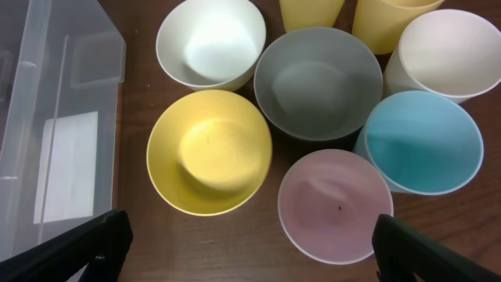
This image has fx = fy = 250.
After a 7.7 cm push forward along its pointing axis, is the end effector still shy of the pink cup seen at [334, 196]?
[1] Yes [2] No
[1] Yes

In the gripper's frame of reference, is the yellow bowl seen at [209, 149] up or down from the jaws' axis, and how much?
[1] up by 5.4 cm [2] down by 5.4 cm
[2] down by 5.4 cm

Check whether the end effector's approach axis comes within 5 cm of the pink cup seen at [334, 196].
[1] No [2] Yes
[1] No

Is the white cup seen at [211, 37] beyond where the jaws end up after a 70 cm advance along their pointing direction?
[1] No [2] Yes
[1] No

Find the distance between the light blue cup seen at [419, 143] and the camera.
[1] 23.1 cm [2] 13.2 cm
[1] 23.1 cm

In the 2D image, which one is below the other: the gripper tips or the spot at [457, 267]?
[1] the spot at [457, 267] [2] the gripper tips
[1] the spot at [457, 267]

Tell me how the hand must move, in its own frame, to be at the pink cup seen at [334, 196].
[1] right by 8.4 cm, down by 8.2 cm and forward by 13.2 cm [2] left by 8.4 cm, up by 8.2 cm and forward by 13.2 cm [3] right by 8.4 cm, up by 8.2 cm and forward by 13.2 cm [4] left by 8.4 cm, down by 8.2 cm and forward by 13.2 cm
[1] right by 8.4 cm, down by 8.2 cm and forward by 13.2 cm

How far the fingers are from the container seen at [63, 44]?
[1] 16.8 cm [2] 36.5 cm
[2] 36.5 cm

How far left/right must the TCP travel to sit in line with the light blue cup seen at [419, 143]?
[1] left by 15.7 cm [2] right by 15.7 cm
[2] right by 15.7 cm

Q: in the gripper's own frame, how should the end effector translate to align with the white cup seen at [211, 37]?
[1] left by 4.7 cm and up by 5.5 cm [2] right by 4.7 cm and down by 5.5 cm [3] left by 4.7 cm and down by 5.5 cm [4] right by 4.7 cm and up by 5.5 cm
[1] left by 4.7 cm and up by 5.5 cm

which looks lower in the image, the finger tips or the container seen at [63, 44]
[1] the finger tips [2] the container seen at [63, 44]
[1] the finger tips

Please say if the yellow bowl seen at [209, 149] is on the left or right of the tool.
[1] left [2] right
[1] left

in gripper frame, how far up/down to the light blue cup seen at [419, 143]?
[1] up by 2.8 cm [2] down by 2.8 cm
[2] down by 2.8 cm

